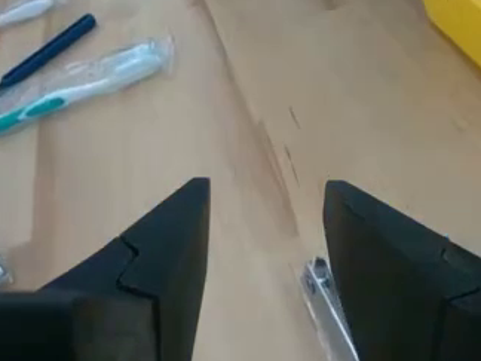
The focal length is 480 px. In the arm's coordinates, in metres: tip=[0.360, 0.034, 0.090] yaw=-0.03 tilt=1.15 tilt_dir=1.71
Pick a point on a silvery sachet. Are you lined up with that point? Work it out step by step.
Silvery sachet: at (324, 300)
Spot straight below the gripper: (351, 343)
Error right in the picture ≈ -0.008 m
Error up in the picture ≈ 0.017 m
Picture right, in the arm's axes = (cos(yaw), sin(yaw)) = (cos(-0.03), sin(-0.03)) = (1.000, -0.030)
Picture up, in the arm's axes = (-sin(yaw), cos(yaw)) = (0.030, 1.000)
Move = error right * picture right + error up * picture up = -0.008 * (1.000, -0.030) + 0.017 * (0.030, 1.000) = (-0.007, 0.017) m
Target = tip + move = (0.360, 0.034) + (-0.007, 0.017) = (0.353, 0.051) m
Length of the move = sqrt((-0.007)^2 + 0.017^2) = 0.018 m
Lined up (within 0.02 m)? 0.018 < 0.02, so yes
